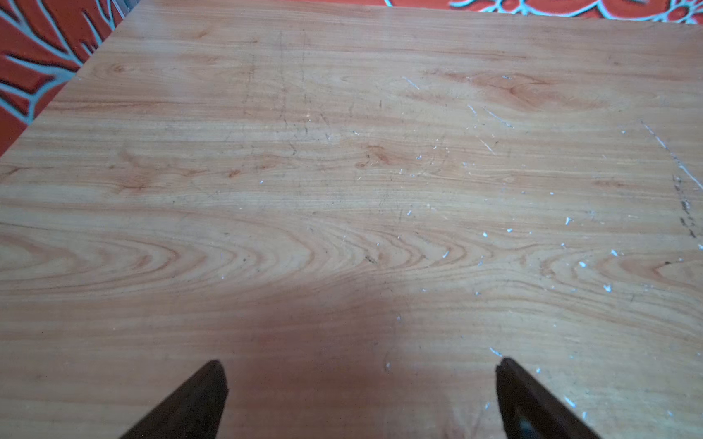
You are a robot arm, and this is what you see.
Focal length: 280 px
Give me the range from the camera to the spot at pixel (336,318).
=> 16.3 cm
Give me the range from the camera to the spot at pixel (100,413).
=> 14.1 cm
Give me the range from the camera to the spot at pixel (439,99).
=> 26.3 cm
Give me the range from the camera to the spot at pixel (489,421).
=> 13.9 cm
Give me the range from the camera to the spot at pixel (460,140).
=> 23.7 cm
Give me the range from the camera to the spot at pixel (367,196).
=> 20.6 cm
